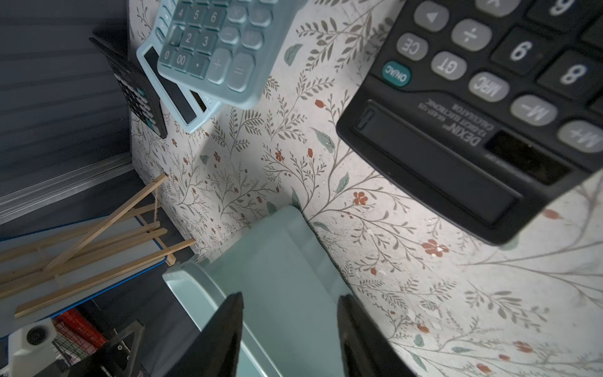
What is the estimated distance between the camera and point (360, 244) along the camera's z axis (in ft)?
0.807

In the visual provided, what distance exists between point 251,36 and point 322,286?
9.59 inches

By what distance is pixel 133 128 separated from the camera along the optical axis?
1.780ft

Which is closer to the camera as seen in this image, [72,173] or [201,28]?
[201,28]

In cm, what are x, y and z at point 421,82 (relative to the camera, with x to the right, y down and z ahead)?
(7.7, -5.7, 12.6)

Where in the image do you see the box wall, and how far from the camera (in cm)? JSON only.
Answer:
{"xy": [281, 261], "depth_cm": 23.2}

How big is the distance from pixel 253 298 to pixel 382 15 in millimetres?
231

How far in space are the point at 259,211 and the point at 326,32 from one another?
0.827 feet

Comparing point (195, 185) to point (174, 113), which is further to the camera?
point (195, 185)

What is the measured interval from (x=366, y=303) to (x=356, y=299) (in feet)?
0.043

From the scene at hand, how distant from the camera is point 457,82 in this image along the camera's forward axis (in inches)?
4.61

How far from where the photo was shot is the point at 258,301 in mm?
196

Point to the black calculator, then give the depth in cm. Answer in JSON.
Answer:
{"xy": [473, 131], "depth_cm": 12.0}

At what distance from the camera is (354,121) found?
147mm

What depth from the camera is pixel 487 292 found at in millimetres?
181

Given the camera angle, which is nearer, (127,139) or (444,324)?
(444,324)

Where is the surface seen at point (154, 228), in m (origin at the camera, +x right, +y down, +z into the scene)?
(-0.409, 0.120, 0.627)

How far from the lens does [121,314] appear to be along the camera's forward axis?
0.606 meters

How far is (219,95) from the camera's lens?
0.147 m
